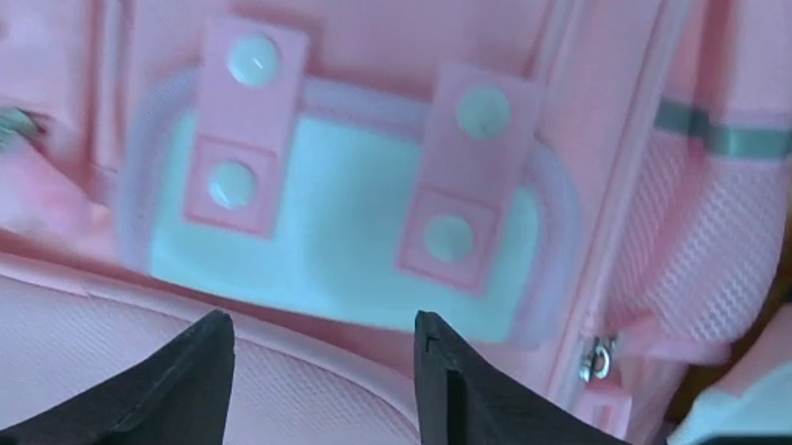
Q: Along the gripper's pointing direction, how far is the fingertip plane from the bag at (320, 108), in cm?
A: 4.8
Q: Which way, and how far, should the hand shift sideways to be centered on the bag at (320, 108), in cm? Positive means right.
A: -0.1
